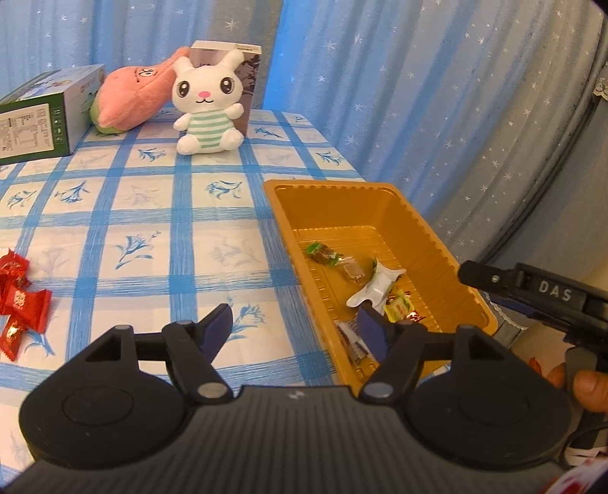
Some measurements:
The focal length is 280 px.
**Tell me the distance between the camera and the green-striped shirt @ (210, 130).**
Roughly 0.430 metres

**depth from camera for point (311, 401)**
Roughly 0.057 metres

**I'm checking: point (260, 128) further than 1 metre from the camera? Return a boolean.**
False

